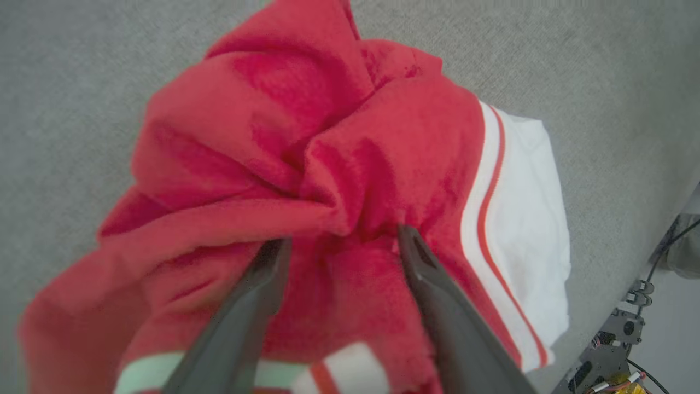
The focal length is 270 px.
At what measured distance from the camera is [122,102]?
0.402ft

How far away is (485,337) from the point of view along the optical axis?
58 millimetres

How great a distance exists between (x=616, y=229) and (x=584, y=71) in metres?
0.103

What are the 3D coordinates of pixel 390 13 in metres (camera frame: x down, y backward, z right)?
(-0.092, -0.138, 0.021)

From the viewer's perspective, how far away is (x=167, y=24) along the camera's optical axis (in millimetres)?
127

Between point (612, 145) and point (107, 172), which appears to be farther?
point (612, 145)

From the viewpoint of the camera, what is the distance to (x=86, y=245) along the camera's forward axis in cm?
11.7

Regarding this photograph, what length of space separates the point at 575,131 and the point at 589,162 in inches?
0.86

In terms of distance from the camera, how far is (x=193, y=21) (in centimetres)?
12.8

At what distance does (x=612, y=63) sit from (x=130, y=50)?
0.911 ft

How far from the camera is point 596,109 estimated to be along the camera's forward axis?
16.0cm

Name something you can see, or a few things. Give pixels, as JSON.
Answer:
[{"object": "garment", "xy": [307, 137]}]

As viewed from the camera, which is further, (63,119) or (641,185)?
(641,185)

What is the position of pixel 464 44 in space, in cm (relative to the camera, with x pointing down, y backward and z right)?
(-7.9, -14.3, 6.3)

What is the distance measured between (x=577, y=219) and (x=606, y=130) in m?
0.060

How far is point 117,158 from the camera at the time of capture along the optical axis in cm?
12.1

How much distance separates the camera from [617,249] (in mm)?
169
